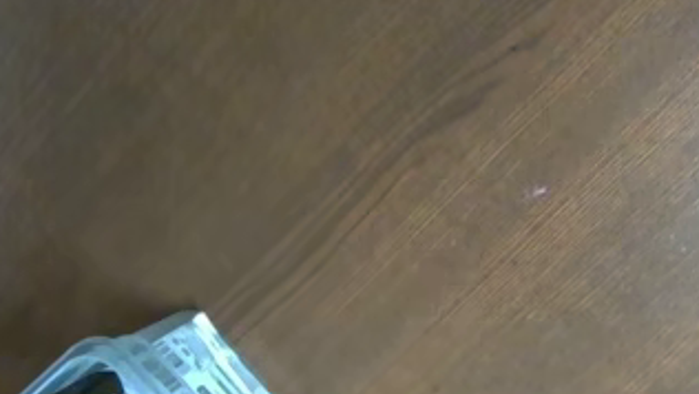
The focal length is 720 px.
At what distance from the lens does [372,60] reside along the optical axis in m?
0.41

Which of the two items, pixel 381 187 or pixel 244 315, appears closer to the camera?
pixel 381 187

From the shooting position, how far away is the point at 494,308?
1.356 ft

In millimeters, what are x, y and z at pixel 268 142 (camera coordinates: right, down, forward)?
(-45, -33, 438)

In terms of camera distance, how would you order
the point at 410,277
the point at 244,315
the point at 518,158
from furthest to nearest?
the point at 244,315, the point at 410,277, the point at 518,158

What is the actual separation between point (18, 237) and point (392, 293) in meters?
0.24

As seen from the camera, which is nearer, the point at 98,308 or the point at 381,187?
the point at 381,187

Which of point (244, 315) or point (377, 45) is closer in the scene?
point (377, 45)

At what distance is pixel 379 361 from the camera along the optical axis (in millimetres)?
438

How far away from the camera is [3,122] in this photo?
486 mm

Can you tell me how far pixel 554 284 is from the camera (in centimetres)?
40.1

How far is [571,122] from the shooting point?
0.39 metres

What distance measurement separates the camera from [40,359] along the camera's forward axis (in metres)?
0.50

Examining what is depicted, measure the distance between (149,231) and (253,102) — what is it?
0.10 metres

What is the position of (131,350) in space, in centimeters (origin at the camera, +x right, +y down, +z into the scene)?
(-10.8, 7.7, 39.5)

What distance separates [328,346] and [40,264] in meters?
0.19

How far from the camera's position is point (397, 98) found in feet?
1.35

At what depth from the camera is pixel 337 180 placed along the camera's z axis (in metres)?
0.43

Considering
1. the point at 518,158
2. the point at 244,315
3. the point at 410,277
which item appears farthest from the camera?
the point at 244,315

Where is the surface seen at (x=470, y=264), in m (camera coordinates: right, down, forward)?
(0.071, 0.039, 0.414)

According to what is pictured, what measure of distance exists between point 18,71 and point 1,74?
0.040 feet

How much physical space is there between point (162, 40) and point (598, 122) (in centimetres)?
26.1

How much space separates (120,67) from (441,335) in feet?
0.82
